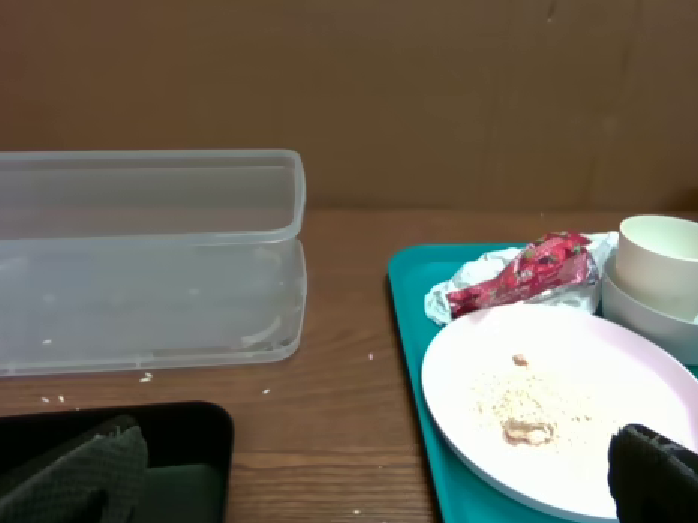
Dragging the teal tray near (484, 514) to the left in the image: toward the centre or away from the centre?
toward the centre

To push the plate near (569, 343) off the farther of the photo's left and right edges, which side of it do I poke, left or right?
right

